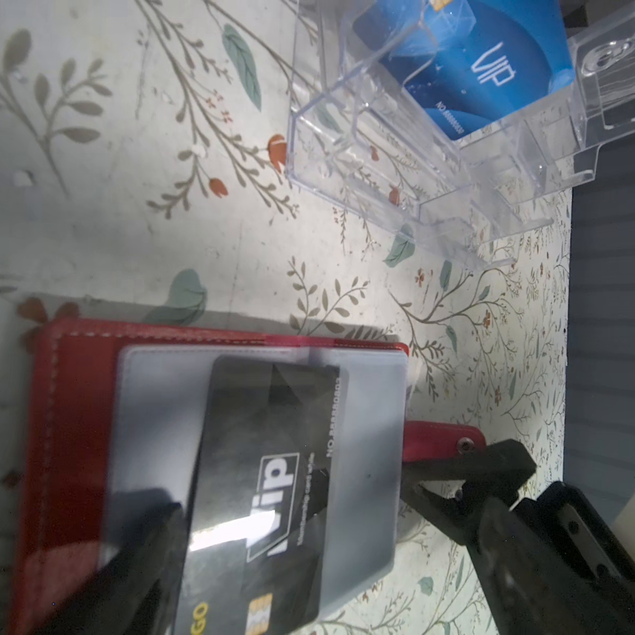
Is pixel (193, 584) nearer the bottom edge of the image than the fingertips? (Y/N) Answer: Y
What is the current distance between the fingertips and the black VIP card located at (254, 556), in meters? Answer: 0.028 m
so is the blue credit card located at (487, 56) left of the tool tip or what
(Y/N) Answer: N
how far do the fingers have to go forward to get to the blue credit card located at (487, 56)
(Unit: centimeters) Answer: 9.9 cm
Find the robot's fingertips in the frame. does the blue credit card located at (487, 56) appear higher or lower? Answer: higher
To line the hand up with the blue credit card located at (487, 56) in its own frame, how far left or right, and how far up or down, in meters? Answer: right 0.059 m and up 0.110 m
